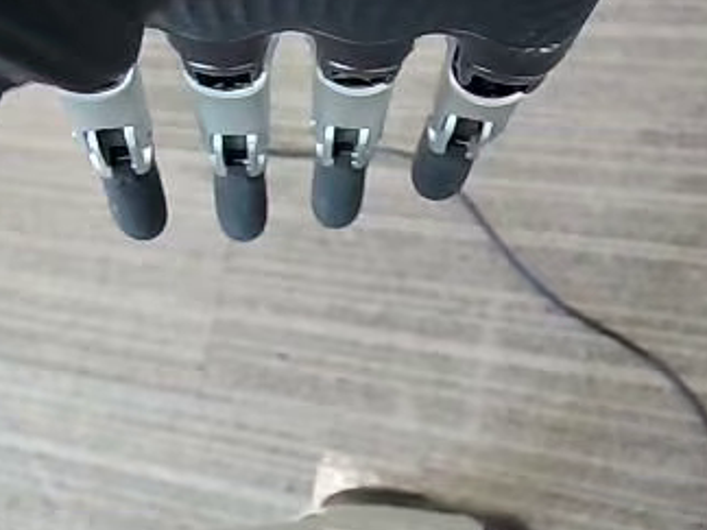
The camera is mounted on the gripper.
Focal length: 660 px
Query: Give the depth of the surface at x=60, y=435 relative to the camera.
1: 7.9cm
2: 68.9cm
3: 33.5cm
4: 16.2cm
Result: 2
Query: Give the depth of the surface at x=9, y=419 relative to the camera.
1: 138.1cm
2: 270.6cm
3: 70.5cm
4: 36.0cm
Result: 3
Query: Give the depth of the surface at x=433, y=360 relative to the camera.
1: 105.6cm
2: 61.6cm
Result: 2
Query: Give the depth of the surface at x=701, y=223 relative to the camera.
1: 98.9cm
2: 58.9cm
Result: 2
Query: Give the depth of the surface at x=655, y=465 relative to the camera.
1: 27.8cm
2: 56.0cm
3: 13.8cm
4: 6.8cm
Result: 2
